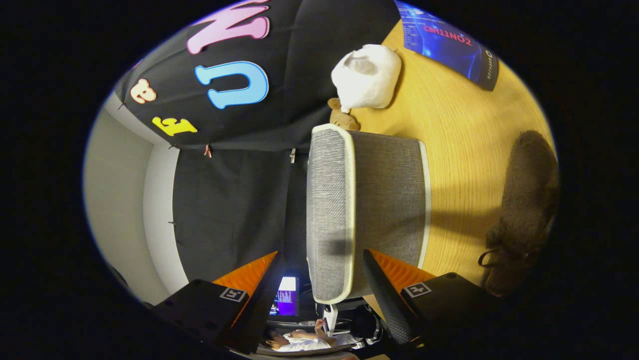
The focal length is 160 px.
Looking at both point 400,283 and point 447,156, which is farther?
point 447,156

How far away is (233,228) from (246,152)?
2.145ft

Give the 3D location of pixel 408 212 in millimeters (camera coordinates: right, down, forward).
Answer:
(128, 45, 221)

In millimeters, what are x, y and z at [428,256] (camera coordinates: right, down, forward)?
(183, 139, 217)

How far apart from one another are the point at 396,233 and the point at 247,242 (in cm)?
111.3

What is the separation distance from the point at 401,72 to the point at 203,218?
1453 millimetres

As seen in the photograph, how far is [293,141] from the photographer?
108.1cm

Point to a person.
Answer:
(299, 342)

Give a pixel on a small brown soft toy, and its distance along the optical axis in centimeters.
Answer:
(342, 117), 54.3 centimeters

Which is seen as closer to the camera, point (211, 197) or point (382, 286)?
point (382, 286)

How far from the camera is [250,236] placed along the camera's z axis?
1.039 m

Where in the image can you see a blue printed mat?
[449,45]

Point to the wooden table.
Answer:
(465, 140)

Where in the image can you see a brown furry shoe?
[529, 209]

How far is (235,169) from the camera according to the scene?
1097 mm

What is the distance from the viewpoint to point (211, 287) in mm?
62

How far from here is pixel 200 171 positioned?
3.481ft

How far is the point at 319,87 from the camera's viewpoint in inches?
22.21

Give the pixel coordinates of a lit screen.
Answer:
(287, 295)

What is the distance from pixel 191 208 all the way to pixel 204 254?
0.438 metres

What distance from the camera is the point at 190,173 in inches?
41.14

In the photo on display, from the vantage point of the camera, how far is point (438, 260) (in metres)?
0.190

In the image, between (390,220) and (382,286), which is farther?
(390,220)
